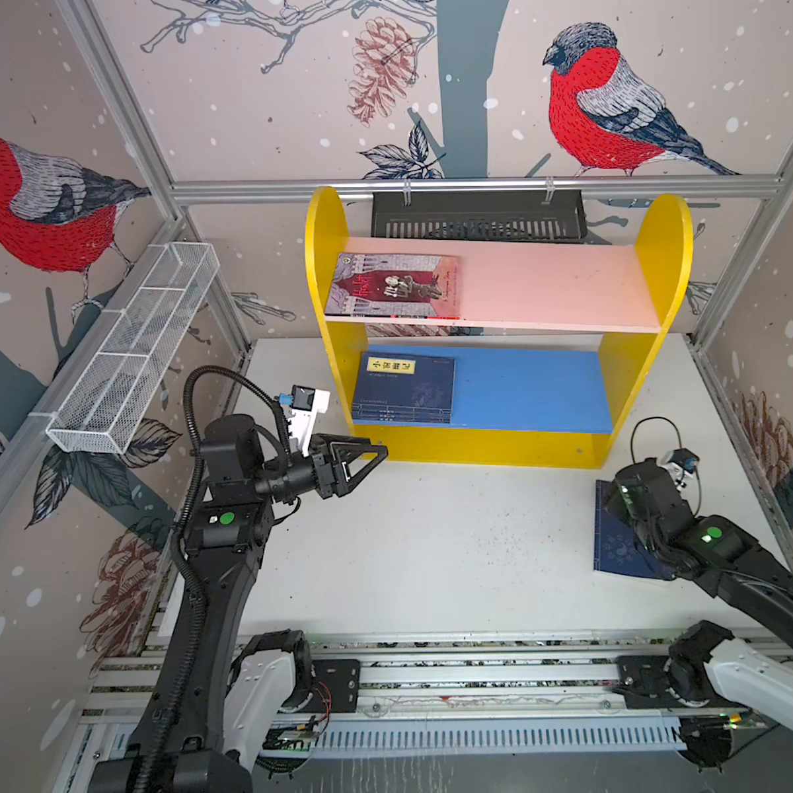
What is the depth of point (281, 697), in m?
0.609
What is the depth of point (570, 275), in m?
0.762
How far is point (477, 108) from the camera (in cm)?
86.8
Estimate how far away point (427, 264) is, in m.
0.753
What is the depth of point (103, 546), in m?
0.798
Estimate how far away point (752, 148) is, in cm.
90.7
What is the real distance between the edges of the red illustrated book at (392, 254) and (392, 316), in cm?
12.1
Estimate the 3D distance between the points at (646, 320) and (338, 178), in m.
0.648
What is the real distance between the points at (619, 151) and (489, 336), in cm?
51.6
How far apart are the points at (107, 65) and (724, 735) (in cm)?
139.7
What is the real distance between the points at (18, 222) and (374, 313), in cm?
48.4
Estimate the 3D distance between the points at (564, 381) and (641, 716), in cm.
55.8
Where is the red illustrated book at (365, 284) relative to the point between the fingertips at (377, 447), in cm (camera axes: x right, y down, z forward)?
-2.5, -24.4, 3.7
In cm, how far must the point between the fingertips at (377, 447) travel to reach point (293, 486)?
12.9
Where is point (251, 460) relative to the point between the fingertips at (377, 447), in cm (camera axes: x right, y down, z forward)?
-13.6, 0.0, -11.4
